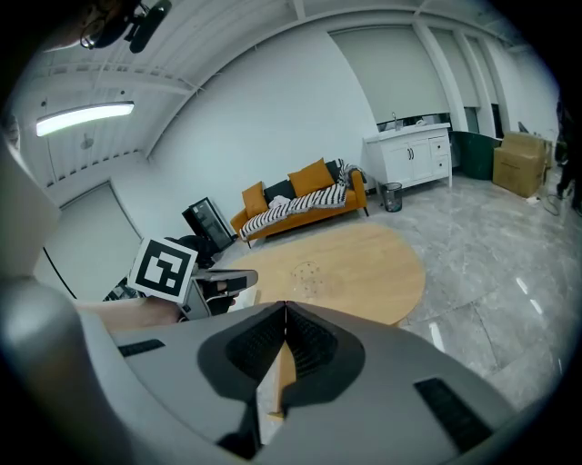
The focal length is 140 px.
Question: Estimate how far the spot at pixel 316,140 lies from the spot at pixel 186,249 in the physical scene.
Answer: 201 cm

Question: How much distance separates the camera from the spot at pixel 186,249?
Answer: 14 cm

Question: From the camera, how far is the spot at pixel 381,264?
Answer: 39 cm

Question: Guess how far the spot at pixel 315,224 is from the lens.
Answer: 180 cm

